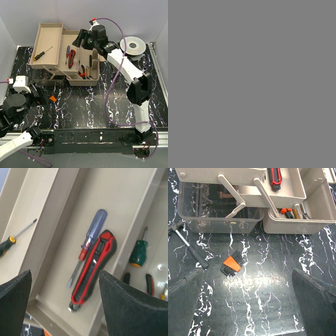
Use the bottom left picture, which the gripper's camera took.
Going 20 cm along the direction the fingers point: short of the blue-handled screwdriver at (88, 243) still?
No
Going 2.8 cm along the direction the fingers point: short of the red-and-black utility knife at (94, 269) still?
Yes
Going 20 cm along the direction the fingers point: short of the green-handled screwdriver at (137, 252) still?
No
Going 20 cm along the direction the fingers point: short of the yellow-and-black screwdriver at (7, 243) still?
No
